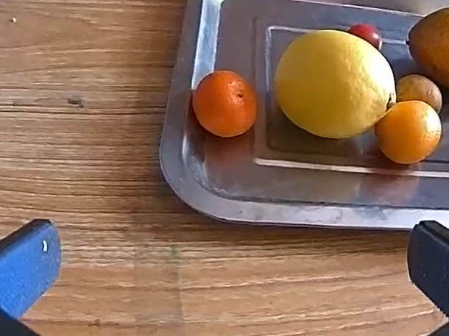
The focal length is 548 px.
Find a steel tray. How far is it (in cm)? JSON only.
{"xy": [222, 24], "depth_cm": 35.3}
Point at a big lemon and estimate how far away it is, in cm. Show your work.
Position in the image: (332, 82)
Endpoints: (279, 57), (387, 111)
Apparent size = sqrt((387 - 279)**2 + (111 - 57)**2) = 121 px
Actual size ~ 6.1 cm
Depth = focal length * actual size / apparent size = 548 * 6.1 / 121 = 27.6 cm
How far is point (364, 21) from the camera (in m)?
0.371
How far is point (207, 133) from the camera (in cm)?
28.7
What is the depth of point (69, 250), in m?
0.233
